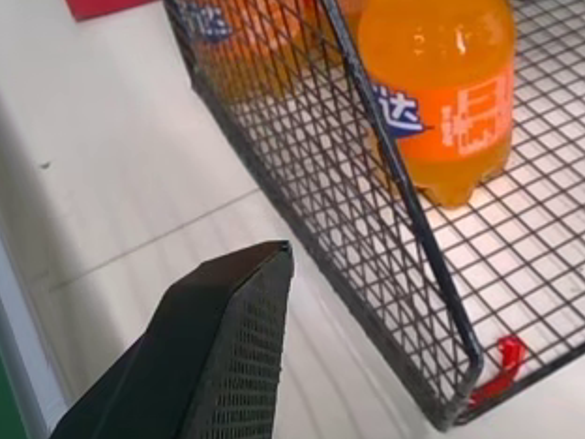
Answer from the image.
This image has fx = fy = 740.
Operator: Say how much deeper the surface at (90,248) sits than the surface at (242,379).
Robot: I'd say 25.9 centimeters.
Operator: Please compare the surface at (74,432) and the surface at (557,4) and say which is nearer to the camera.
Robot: The surface at (74,432) is closer to the camera.
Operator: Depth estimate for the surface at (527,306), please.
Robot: Approximately 26.8 centimeters.
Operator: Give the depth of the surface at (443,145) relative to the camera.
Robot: The camera is 28.2 centimeters from the surface at (443,145).
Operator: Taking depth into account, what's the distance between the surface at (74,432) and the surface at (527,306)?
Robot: It comes to 22.7 centimeters.
